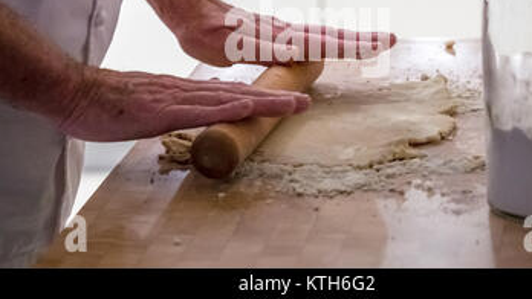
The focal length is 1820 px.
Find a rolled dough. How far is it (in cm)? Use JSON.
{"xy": [352, 127], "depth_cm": 185.5}
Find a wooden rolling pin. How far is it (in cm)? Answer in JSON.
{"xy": [251, 130], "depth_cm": 176.2}
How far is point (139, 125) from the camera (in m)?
1.725
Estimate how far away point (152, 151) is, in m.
1.840
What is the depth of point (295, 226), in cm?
161.4
